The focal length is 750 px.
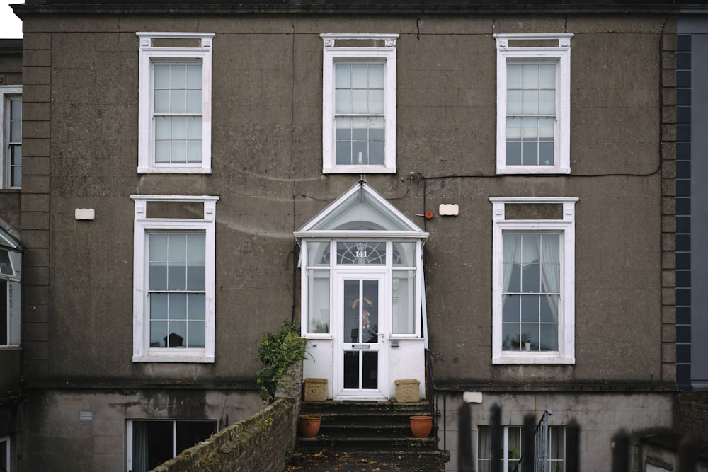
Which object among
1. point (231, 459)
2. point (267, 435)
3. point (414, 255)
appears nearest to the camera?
point (231, 459)

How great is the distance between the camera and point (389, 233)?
13.8 m

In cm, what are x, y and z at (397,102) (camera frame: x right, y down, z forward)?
(85, -259, 1455)

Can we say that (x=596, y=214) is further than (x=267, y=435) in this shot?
Yes

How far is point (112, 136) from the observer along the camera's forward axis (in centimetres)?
1459

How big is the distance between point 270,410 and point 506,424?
5389 mm

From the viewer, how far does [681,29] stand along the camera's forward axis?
47.6ft

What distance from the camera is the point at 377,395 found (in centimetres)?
1370

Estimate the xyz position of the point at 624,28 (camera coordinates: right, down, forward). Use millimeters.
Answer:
(5252, -4023, 14516)

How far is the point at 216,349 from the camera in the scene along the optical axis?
1439cm

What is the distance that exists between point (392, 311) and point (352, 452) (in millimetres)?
2980

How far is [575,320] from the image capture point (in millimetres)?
14352

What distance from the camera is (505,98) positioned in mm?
14523

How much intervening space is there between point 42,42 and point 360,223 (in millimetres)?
7157

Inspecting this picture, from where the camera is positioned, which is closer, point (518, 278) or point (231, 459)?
point (231, 459)

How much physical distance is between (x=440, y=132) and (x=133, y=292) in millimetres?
6691

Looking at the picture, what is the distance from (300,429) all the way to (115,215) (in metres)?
5.59

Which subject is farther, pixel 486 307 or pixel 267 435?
pixel 486 307

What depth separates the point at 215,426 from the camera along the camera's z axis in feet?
47.4

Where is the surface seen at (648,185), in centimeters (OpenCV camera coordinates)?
(569, -97, 1447)

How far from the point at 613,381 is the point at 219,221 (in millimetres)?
8145

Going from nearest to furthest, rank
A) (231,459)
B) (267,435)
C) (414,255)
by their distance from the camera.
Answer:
1. (231,459)
2. (267,435)
3. (414,255)

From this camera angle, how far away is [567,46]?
1448 centimetres
